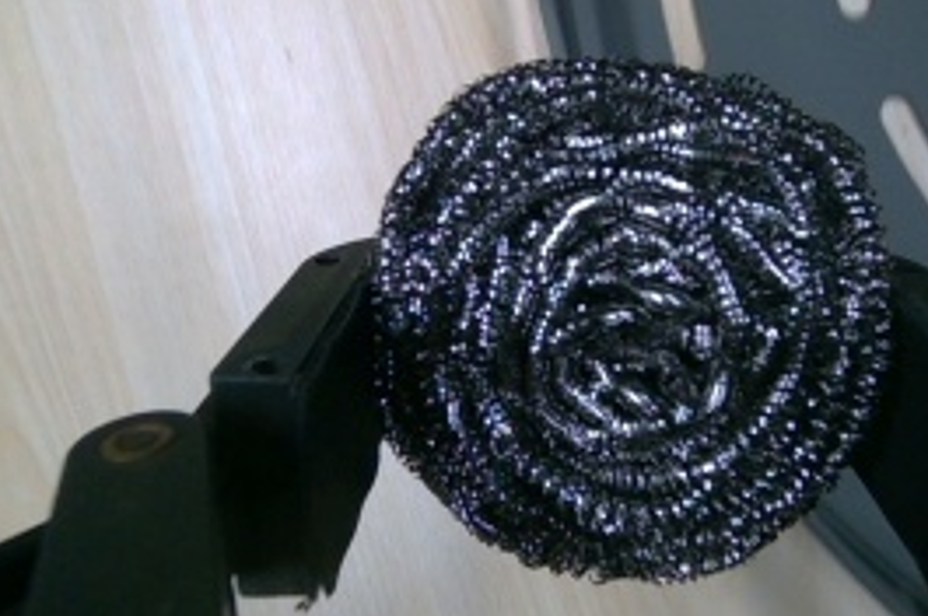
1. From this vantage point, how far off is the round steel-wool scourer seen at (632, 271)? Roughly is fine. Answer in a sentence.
The z-distance from the camera to the round steel-wool scourer seen at (632, 271) is 64 millimetres.
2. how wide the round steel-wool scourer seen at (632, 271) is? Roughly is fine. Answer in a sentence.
The true width of the round steel-wool scourer seen at (632, 271) is 45 millimetres.
